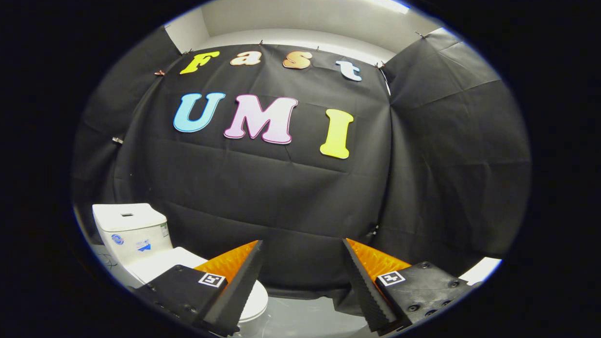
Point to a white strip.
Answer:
(482,269)

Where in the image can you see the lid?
(170,264)

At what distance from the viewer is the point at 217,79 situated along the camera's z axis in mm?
865

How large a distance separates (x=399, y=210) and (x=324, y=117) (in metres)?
0.746

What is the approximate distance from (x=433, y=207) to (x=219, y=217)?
1.057 meters

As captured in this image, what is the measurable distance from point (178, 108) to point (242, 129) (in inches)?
22.86

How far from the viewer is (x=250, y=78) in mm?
895

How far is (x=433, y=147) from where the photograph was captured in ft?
1.894

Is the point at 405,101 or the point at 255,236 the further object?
the point at 405,101

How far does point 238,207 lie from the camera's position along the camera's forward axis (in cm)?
73.6

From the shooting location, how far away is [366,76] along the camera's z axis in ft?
3.347

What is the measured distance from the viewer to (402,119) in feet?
2.693

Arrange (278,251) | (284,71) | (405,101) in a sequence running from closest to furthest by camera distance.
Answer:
(278,251), (405,101), (284,71)

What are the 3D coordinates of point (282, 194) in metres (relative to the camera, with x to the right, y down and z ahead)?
(-0.092, 0.143, 0.776)

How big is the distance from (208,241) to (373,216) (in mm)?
955

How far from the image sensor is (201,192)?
0.724 m

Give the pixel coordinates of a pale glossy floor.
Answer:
(310, 321)

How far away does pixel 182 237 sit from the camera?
65.2 cm

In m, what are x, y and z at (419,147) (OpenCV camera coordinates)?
(0.638, -0.143, 0.673)
